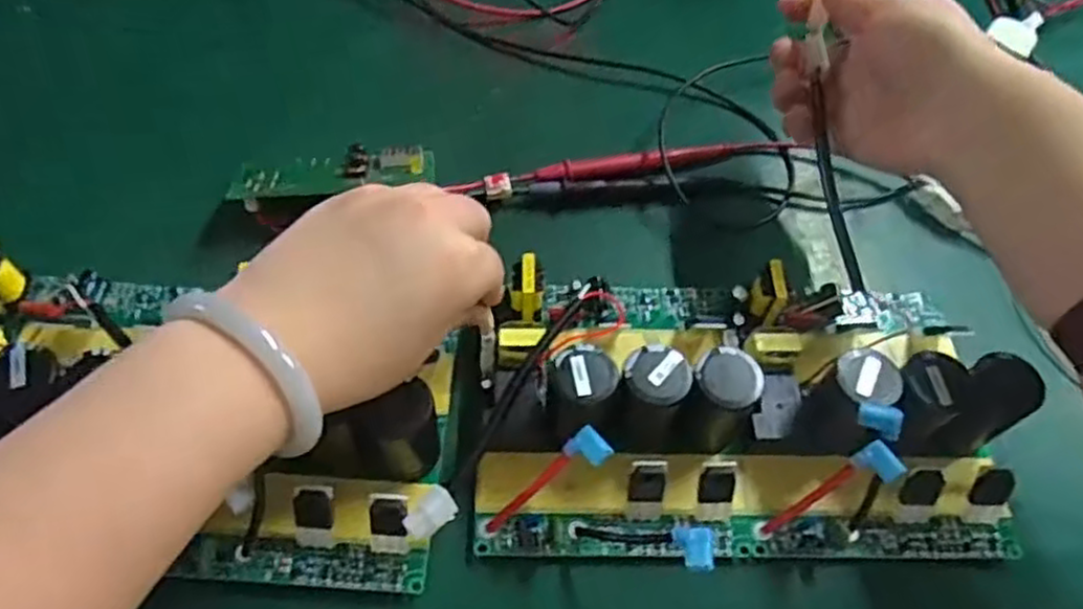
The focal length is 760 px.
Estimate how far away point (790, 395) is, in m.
0.318
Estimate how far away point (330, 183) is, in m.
0.405
